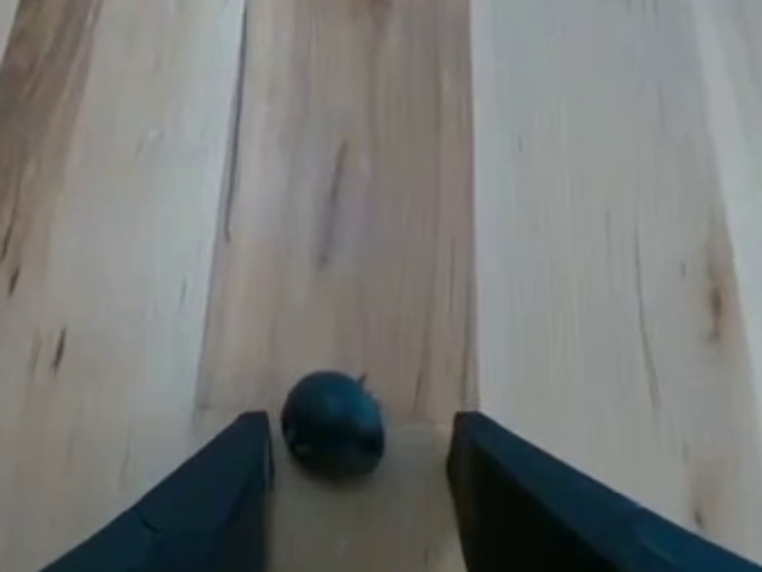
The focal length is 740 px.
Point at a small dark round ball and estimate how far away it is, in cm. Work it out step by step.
Location: (335, 423)
Edges: (333, 371), (333, 482)
Apparent span = 482 − 371 = 111 px
Real span ≈ 1.6 cm
Distance = focal length × real span / apparent span = 740 × 1.6 / 111 = 10.7 cm
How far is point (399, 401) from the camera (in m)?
0.108
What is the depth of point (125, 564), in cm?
6.4
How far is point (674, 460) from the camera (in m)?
0.100
